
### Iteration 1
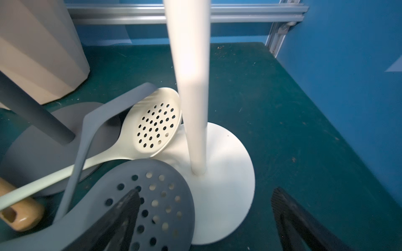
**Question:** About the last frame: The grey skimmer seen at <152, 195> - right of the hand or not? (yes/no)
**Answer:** no

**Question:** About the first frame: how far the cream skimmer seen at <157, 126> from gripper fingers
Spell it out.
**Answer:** five inches


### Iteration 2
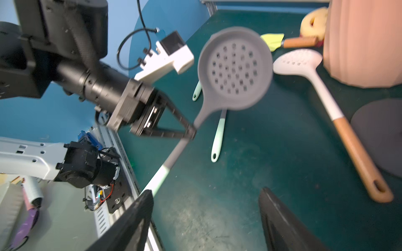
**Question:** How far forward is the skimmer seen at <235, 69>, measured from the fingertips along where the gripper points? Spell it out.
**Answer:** seven inches


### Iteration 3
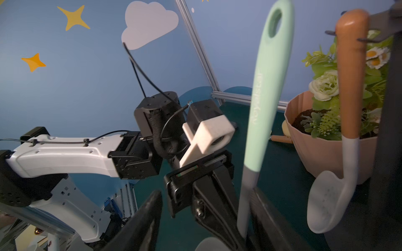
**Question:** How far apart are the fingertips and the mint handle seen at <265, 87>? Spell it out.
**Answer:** three inches

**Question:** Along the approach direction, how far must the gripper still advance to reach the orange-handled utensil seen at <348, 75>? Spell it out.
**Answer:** three inches

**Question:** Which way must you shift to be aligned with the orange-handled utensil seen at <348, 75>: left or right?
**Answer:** right

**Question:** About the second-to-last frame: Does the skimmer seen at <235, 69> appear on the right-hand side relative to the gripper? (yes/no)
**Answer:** yes

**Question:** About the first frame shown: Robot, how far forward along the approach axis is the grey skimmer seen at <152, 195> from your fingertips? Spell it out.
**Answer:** one inch

